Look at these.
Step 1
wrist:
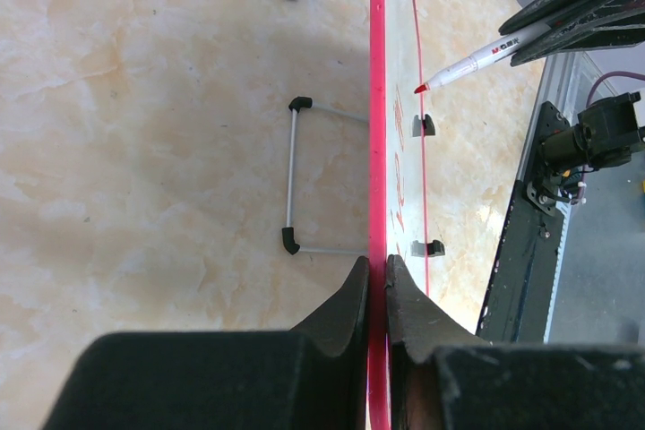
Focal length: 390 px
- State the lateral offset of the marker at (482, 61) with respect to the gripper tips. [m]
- The horizontal offset in the image from the tool tip to the marker at (482, 61) is 0.055 metres right.
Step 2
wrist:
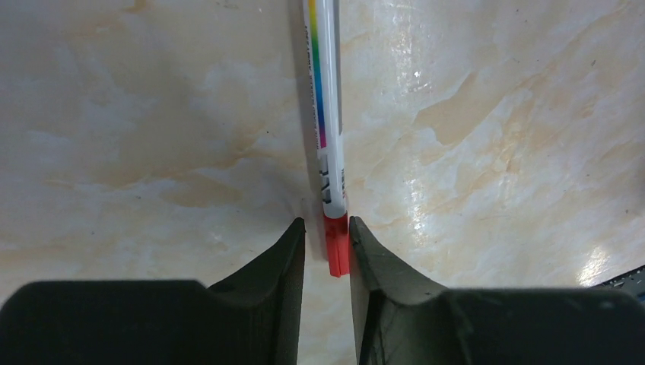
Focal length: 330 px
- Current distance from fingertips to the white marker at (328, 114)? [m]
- The Euclidean distance from the gripper fingertips to the white marker at (328, 114) is 0.053 metres.
